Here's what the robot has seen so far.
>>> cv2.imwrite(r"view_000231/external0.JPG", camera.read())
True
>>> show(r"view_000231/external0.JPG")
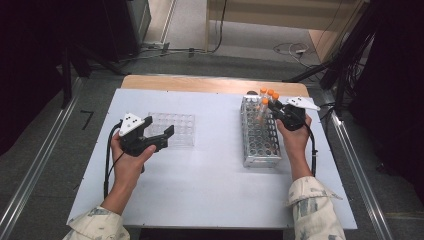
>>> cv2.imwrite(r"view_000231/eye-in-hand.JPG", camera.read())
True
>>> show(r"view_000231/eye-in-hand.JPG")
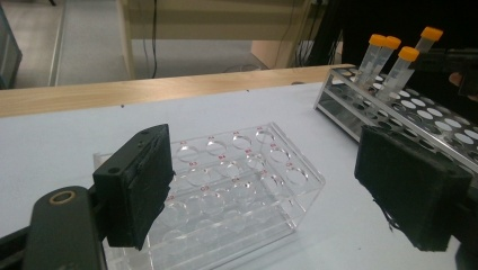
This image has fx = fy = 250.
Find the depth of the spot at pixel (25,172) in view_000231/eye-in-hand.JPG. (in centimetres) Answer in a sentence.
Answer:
The range from the camera to the spot at pixel (25,172) in view_000231/eye-in-hand.JPG is 23.1 cm.
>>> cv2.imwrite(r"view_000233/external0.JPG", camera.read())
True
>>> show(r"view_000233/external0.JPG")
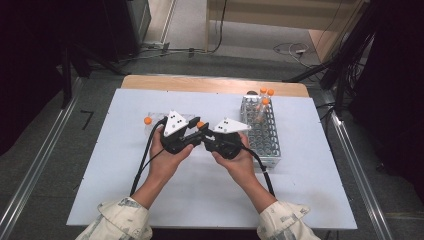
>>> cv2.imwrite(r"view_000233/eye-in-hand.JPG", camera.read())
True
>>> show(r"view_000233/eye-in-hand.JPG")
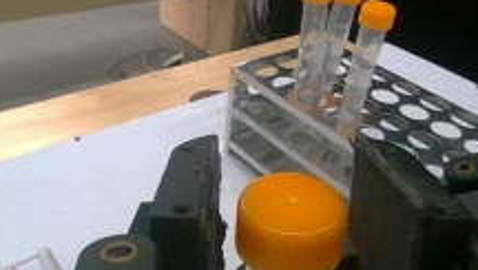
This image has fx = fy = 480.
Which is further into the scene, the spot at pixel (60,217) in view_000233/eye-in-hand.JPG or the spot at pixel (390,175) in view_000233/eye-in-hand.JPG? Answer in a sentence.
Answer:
When the spot at pixel (60,217) in view_000233/eye-in-hand.JPG and the spot at pixel (390,175) in view_000233/eye-in-hand.JPG are compared by camera distance, the farther is the spot at pixel (60,217) in view_000233/eye-in-hand.JPG.
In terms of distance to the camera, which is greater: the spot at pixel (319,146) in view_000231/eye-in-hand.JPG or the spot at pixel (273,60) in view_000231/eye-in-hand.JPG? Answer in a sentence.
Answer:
Depth comparison of the spot at pixel (319,146) in view_000231/eye-in-hand.JPG and the spot at pixel (273,60) in view_000231/eye-in-hand.JPG: the farther is the spot at pixel (273,60) in view_000231/eye-in-hand.JPG.
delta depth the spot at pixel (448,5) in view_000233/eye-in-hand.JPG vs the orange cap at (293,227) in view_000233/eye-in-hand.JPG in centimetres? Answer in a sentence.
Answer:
The spot at pixel (448,5) in view_000233/eye-in-hand.JPG is more remote from the camera than the orange cap at (293,227) in view_000233/eye-in-hand.JPG by 110.2 cm.
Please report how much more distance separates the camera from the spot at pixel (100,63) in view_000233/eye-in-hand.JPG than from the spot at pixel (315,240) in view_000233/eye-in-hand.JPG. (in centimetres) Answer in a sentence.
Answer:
The depth gap between the spot at pixel (315,240) in view_000233/eye-in-hand.JPG and the farther spot at pixel (100,63) in view_000233/eye-in-hand.JPG is 192.5 cm.
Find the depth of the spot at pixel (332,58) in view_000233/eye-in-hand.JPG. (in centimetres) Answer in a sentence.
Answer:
Along the camera's viewing axis, the spot at pixel (332,58) in view_000233/eye-in-hand.JPG is 36.2 cm out.
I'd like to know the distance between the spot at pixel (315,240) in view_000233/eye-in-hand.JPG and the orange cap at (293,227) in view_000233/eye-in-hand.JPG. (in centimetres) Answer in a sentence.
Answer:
A straight line from the spot at pixel (315,240) in view_000233/eye-in-hand.JPG to the orange cap at (293,227) in view_000233/eye-in-hand.JPG would be 0.5 cm long.
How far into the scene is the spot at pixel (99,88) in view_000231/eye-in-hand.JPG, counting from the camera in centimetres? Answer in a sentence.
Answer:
From the lens, the spot at pixel (99,88) in view_000231/eye-in-hand.JPG is about 39.2 cm away.
